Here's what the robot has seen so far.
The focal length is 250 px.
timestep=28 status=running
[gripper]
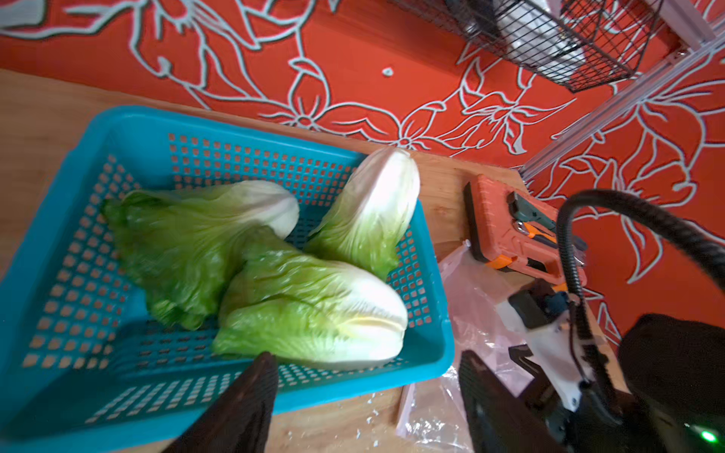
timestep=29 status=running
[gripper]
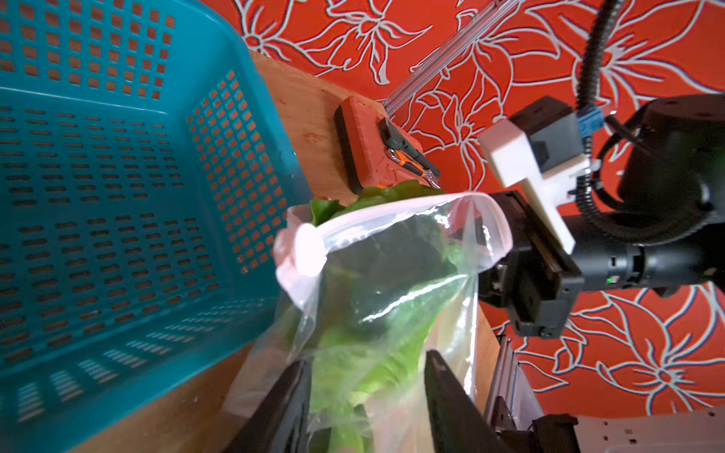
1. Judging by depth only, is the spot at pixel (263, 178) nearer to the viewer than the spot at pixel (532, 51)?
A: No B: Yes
B
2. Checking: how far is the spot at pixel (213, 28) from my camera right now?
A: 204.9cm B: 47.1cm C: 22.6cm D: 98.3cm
C
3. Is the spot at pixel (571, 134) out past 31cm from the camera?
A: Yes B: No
B
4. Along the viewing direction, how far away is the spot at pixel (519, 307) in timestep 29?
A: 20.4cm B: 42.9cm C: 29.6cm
A
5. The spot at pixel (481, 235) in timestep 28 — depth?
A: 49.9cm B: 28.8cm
A
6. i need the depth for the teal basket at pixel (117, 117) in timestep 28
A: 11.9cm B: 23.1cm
B
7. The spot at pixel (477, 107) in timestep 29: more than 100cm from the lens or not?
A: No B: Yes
A
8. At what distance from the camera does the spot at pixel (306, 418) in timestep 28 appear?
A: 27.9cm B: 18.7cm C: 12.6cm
A
